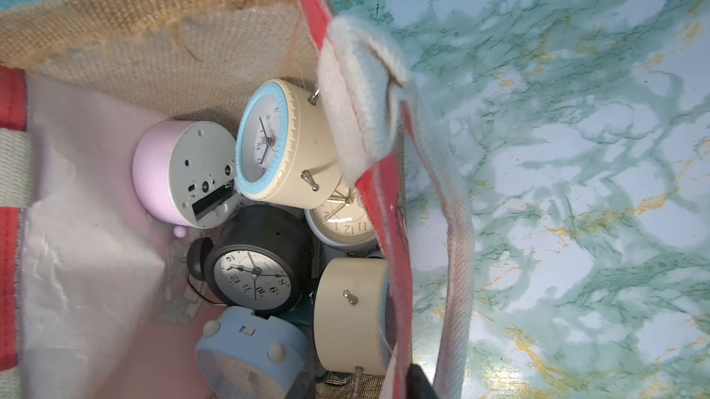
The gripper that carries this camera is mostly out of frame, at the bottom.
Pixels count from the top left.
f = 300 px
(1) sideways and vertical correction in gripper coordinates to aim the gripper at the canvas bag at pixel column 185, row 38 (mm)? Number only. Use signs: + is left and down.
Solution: (76, -96)
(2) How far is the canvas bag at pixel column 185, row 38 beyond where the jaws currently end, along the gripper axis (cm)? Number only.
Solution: 10
